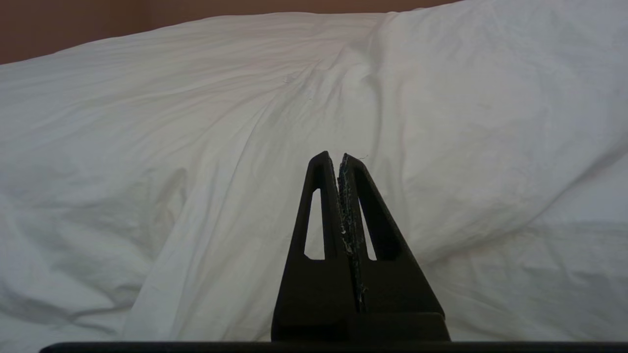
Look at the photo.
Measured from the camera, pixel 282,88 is 51.1cm away.
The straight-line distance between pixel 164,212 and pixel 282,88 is 26.6cm.
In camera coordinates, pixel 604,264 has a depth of 33.9cm.
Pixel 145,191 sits 37.1cm from the camera.
